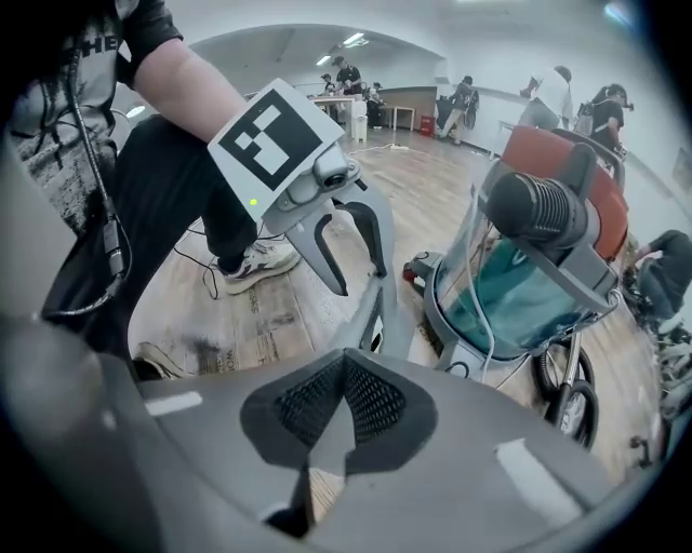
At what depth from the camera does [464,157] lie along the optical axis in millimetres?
1772

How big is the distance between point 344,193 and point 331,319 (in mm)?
335

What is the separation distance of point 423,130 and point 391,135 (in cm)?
150.2

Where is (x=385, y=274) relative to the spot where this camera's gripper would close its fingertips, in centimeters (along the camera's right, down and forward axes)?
(5.2, -4.7, 8.1)

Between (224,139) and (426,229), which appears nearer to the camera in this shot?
(224,139)

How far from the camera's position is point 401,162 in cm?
131.9

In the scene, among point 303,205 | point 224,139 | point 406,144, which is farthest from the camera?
point 406,144

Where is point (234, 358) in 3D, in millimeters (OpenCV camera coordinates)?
(-291, 230, 344)

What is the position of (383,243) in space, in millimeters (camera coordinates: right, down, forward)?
(39, -28, 171)

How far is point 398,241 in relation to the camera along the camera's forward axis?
60.0 cm

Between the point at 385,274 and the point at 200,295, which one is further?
the point at 200,295

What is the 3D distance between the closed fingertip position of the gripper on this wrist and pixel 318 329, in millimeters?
312

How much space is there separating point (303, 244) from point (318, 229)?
0.02 m

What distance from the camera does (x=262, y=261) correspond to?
44.9 cm

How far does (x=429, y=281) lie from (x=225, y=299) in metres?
0.61

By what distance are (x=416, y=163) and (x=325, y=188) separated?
166.1 cm

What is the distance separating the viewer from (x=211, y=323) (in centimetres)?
40.5

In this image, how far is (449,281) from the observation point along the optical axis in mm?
293

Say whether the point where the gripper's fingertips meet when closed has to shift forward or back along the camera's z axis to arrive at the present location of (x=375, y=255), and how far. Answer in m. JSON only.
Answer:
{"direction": "forward", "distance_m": 0.073}

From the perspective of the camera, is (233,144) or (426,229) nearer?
(233,144)

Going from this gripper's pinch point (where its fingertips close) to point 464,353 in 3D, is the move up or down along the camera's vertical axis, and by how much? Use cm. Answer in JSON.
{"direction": "down", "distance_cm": 10.8}

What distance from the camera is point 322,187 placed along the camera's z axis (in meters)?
0.13

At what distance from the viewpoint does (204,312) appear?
0.43m

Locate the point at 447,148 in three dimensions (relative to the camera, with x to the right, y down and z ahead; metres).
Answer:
(1.678, -2.026, 2.098)

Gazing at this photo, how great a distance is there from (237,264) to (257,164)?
0.39 metres

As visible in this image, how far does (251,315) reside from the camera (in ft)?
1.39

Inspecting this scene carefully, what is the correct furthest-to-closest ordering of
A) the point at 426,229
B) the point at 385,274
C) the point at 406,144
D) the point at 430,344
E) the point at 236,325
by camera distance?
the point at 406,144 → the point at 426,229 → the point at 236,325 → the point at 430,344 → the point at 385,274
